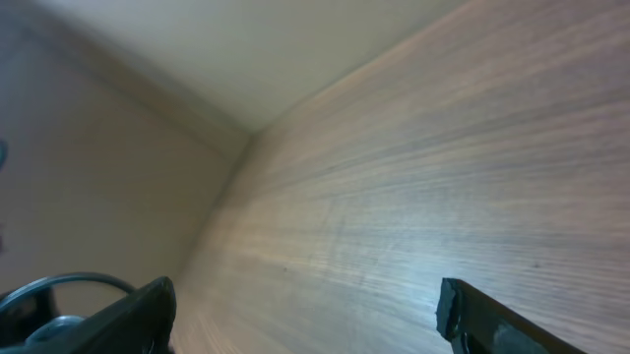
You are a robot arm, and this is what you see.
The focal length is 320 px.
Query: Point (82,262) or point (529,106), which one's closer?
Result: Point (529,106) is closer.
Query: Point (220,82) or point (490,137), which one's closer?
Result: Point (490,137) is closer.
Query: Point (544,311) or point (18,257), which one's closer?
Result: Point (544,311) is closer.
Query: Estimate how far from the lens point (542,53) is. Round it.
Result: 27 centimetres, roughly.
